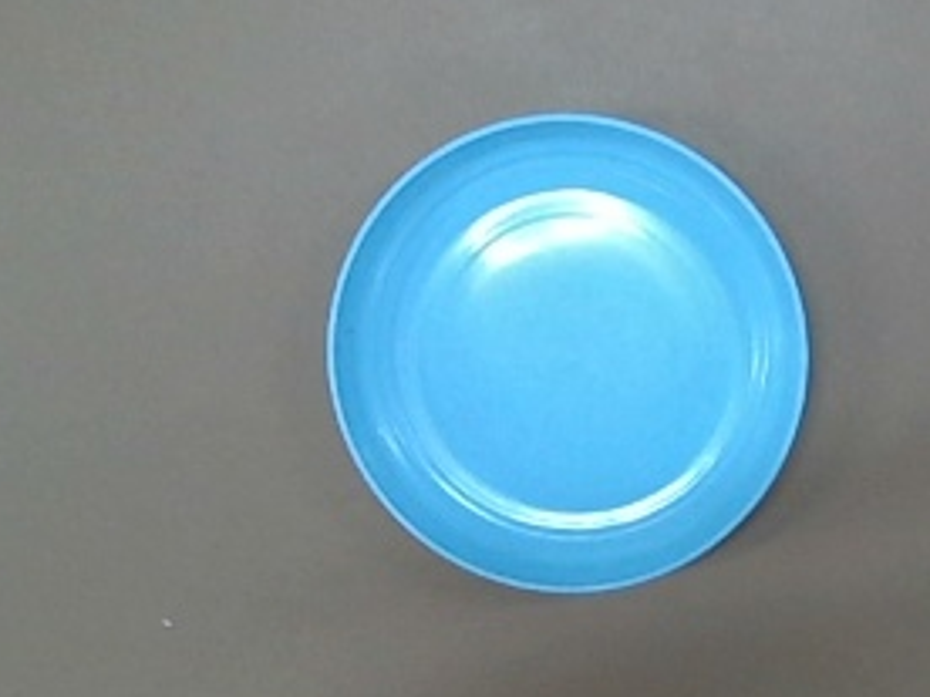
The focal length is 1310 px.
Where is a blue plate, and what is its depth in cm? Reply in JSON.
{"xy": [571, 358], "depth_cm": 55.4}
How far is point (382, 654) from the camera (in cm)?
57.9
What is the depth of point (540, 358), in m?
0.554
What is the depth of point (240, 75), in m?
0.553
